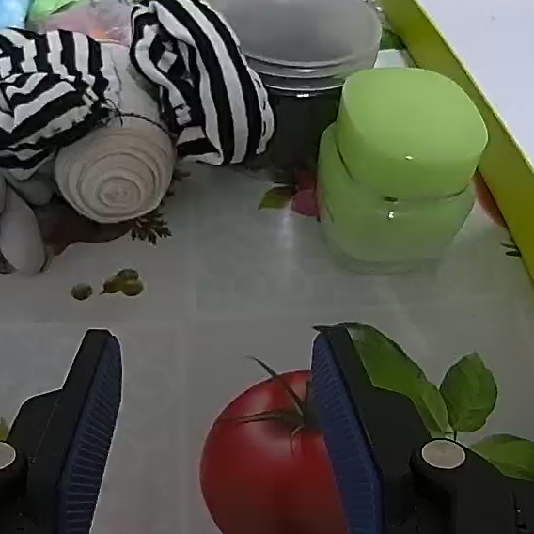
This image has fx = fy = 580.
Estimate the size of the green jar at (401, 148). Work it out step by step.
Real span ≈ 6.4 cm
Opposite edges: (376, 264), (419, 68)
Span in pixels = sqrt((419 - 376)^2 + (264 - 68)^2) = 201 px
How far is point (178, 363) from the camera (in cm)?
16.7
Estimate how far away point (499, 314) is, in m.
0.175
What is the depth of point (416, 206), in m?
0.162
